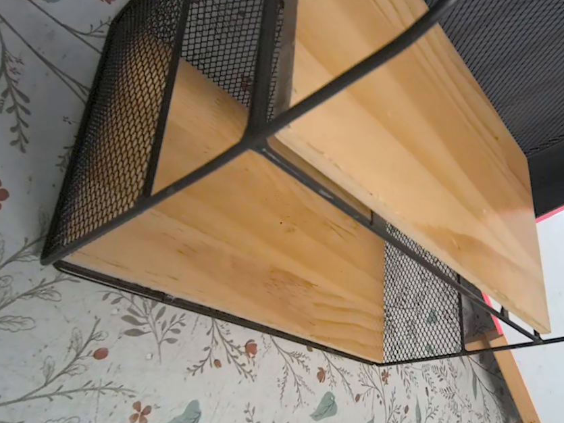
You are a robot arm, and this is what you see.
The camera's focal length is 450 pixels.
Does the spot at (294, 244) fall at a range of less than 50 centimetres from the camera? yes
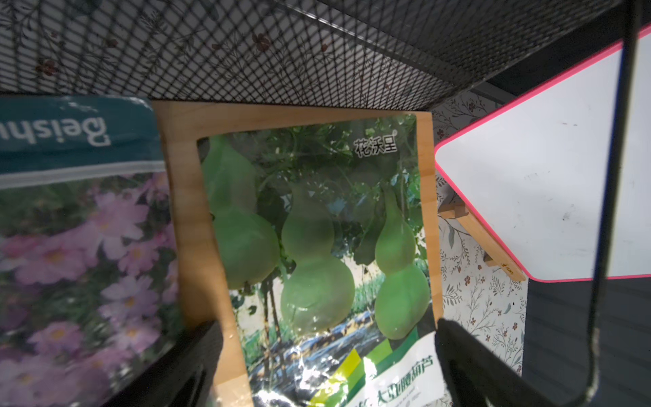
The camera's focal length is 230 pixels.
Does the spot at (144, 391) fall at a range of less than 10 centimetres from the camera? yes
